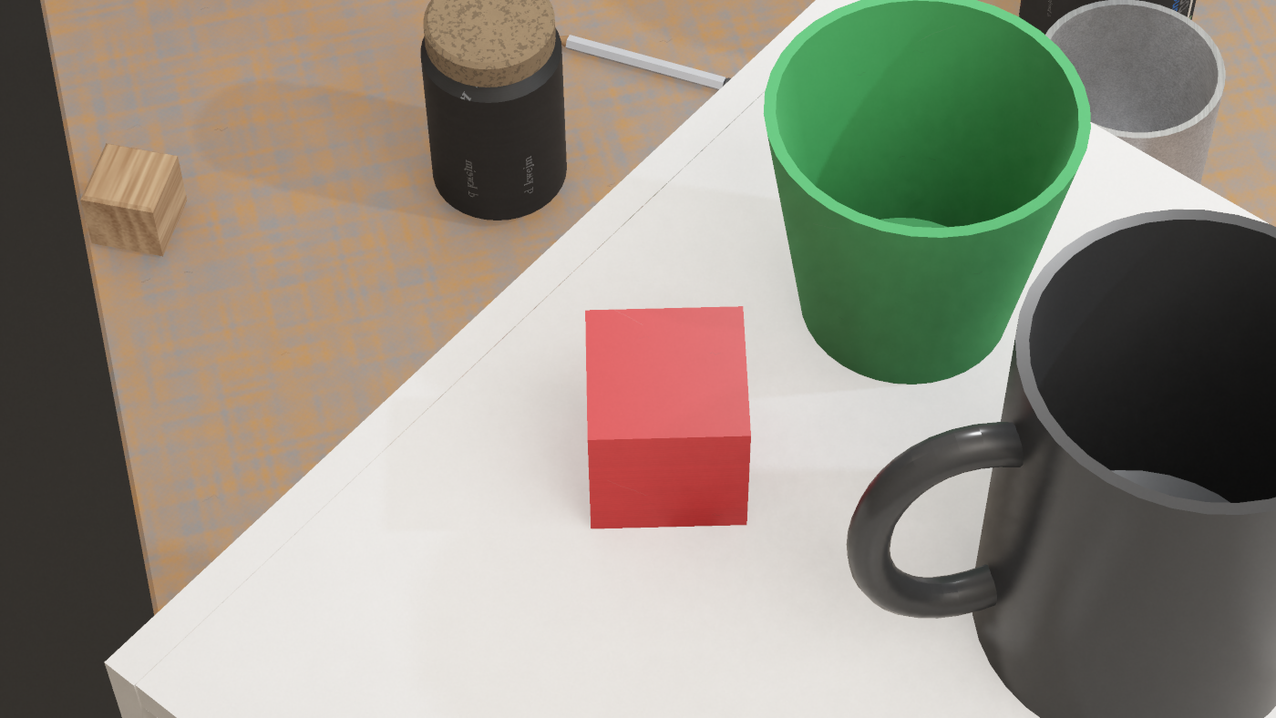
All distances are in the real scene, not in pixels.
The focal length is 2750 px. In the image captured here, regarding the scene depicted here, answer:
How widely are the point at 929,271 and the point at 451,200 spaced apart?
0.571 metres

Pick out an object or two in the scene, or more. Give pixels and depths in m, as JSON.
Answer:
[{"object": "jar", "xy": [494, 105], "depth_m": 1.154}, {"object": "mug", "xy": [1092, 541], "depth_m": 0.597}]

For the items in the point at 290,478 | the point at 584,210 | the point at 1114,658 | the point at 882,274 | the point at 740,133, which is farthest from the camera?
the point at 584,210

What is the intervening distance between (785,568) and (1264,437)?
122mm

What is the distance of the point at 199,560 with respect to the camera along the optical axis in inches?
44.03

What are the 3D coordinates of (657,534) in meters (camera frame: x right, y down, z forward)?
(0.005, 0.044, 0.696)

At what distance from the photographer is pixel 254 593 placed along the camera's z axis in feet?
2.251

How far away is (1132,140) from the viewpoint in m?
1.112

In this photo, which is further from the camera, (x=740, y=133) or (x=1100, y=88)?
(x=1100, y=88)

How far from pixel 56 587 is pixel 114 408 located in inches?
6.59

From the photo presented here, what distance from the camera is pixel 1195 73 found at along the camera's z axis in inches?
45.67

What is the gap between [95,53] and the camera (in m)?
1.285

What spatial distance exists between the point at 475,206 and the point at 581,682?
562 mm

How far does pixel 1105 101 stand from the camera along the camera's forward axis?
47.38 inches

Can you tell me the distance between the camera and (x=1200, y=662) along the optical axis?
24.51 inches

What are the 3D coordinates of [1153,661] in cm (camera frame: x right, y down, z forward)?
(11.7, 6.9, 62.3)

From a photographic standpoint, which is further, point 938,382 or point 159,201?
point 159,201

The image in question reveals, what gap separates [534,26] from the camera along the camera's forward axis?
1151 millimetres
